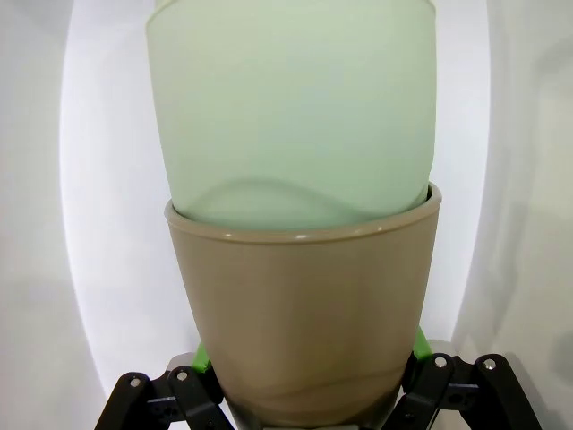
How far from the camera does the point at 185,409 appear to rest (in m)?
0.08

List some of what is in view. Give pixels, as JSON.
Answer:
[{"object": "tan-brown cup", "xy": [304, 313]}]

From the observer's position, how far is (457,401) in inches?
3.35

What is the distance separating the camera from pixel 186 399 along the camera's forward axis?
0.08m
